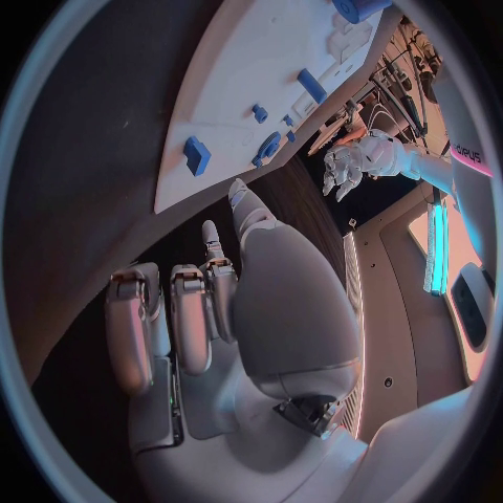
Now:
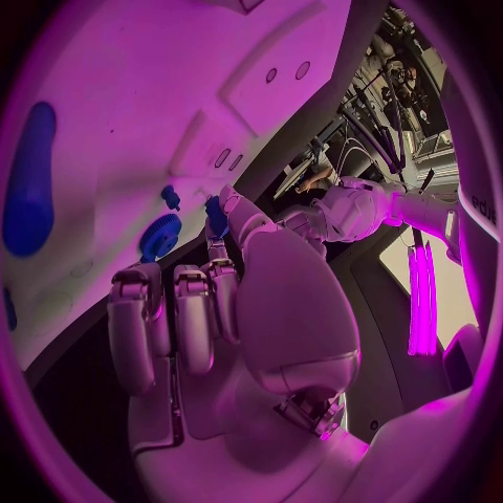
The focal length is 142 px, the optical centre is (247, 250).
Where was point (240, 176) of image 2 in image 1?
[302, 124]
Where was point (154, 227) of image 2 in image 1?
[269, 139]
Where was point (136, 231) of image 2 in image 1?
[262, 138]
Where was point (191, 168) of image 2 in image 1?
[295, 111]
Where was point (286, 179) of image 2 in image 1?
[320, 137]
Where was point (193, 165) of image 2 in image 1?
[296, 110]
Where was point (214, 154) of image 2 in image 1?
[303, 107]
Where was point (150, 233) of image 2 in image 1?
[266, 142]
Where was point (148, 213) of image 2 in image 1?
[271, 129]
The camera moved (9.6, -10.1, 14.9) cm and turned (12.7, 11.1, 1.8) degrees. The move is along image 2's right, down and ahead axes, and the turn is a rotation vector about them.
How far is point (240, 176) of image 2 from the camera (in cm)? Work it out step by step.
In image 1: (302, 124)
Lens distortion: too large to triangulate
Depth ≈ 27.2 cm
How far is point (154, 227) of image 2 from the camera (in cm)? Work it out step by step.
In image 1: (269, 139)
Lens distortion: too large to triangulate
Depth ≈ 14.5 cm
